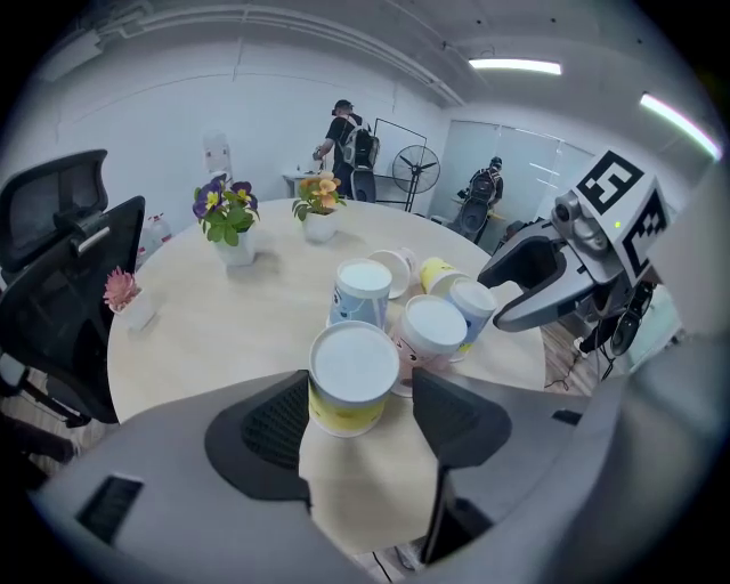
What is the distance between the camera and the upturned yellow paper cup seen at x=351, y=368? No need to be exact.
Somewhere near 3in.

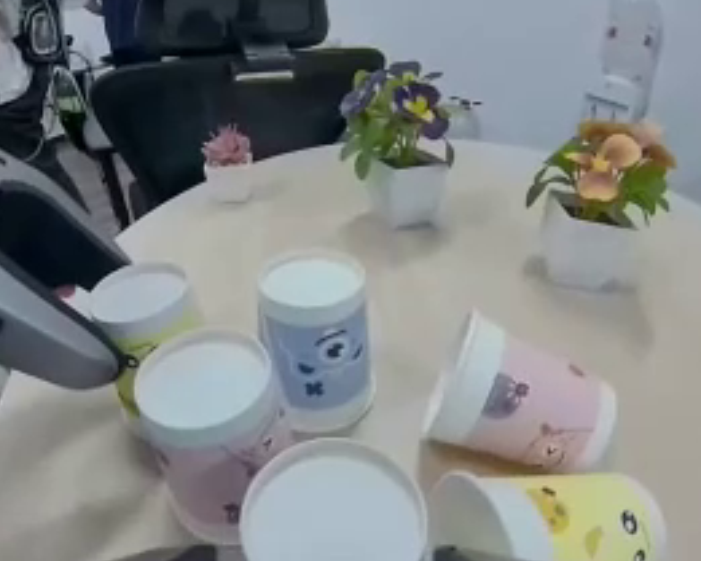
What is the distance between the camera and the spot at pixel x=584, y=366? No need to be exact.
Somewhere near 11in.

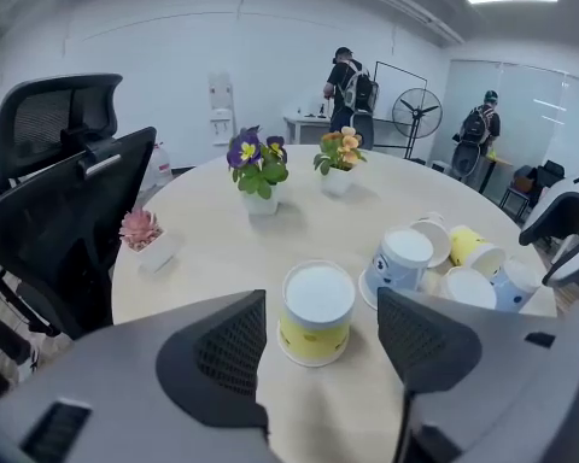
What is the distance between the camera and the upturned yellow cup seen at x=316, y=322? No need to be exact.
Somewhere near 5in.

